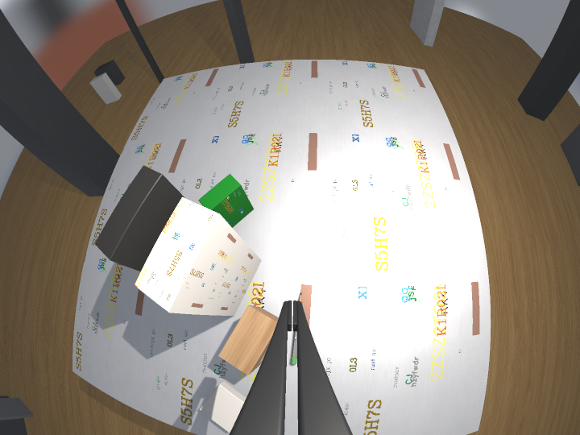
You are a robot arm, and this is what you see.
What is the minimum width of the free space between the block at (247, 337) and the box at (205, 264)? about 28 millimeters
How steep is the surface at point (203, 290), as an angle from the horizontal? about 90°
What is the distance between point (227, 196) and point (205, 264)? about 145 millimeters
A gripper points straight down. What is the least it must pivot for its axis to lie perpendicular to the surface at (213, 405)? about 0°
